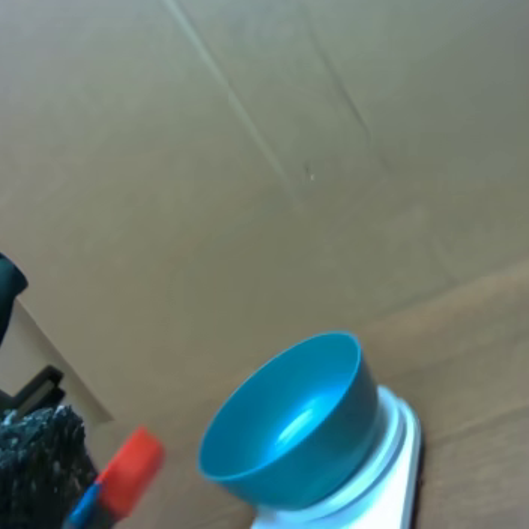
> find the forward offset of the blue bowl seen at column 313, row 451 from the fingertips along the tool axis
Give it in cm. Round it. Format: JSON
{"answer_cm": 18}
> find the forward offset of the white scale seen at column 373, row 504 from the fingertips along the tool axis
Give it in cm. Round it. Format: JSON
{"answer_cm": 18}
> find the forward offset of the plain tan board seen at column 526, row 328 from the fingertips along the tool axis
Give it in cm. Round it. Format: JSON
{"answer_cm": 33}
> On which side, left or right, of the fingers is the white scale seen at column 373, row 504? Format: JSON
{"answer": "right"}
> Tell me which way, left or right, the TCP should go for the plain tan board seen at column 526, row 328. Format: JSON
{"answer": "right"}
